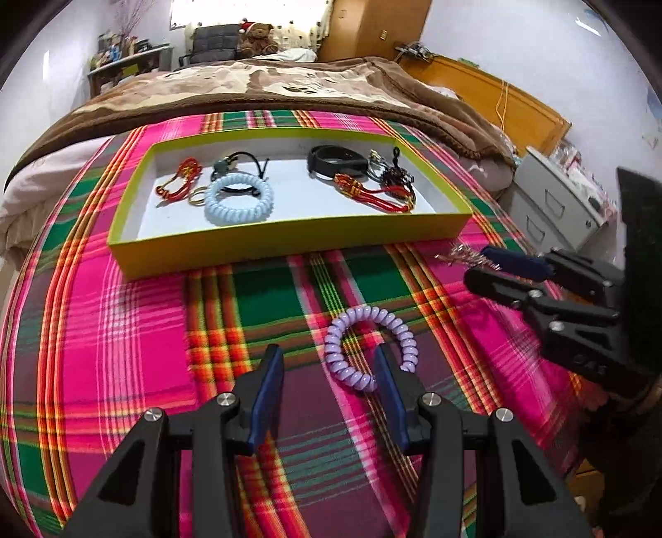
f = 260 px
[request] Depth to the spot at x=253, y=340, please.
[reply] Roughly 5.1 inches from the viewpoint.
[request] Depth to the plaid cloth at x=123, y=314, please.
[reply] Roughly 4.6 inches from the viewpoint.
[request] Depth to the little green charm at x=221, y=167, please.
[reply] Roughly 7.9 inches from the viewpoint.
[request] Depth to the spot at x=382, y=145, please.
[reply] Roughly 10.6 inches from the viewpoint.
[request] Depth to the brown blanket at x=289, y=86, please.
[reply] Roughly 29.2 inches from the viewpoint.
[request] Depth to the spot at x=205, y=423, please.
[reply] Roughly 2.5 inches from the viewpoint.
